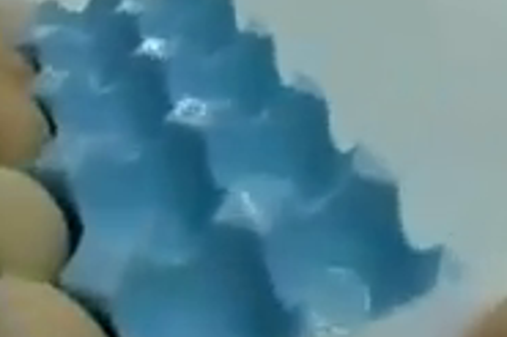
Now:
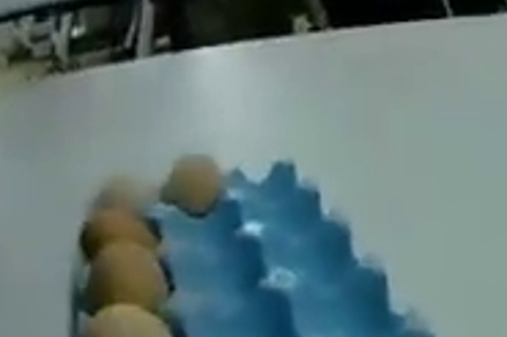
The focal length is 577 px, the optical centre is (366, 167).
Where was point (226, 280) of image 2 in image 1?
[121, 116]
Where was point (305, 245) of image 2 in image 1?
[219, 66]
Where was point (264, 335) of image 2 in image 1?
[175, 190]
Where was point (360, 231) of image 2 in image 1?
[283, 43]
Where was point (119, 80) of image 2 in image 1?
out of view
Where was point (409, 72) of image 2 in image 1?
out of view
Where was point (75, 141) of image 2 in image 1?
out of view
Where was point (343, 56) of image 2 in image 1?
out of view
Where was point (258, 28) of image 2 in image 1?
out of view
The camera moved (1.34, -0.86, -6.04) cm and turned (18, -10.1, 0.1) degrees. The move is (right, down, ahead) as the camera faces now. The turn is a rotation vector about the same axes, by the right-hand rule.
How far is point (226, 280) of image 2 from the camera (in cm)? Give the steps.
Match in image 1: (121, 116)
Lens distortion: too large to triangulate
Depth ≈ 28.6 cm
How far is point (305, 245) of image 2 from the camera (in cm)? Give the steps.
Match in image 1: (219, 66)
Lens distortion: too large to triangulate
Depth ≈ 30.7 cm
